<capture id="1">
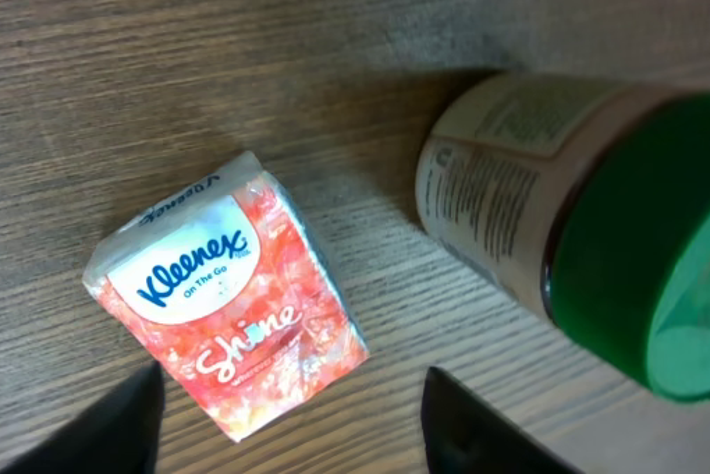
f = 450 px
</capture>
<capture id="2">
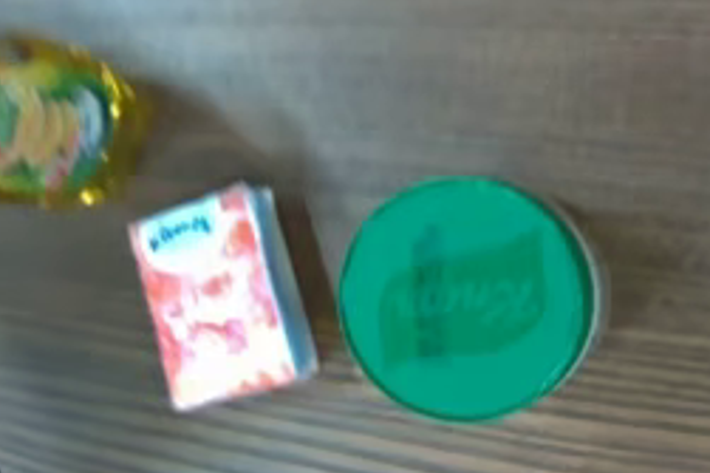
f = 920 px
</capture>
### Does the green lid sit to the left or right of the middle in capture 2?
Right

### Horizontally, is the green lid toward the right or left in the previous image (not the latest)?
Right

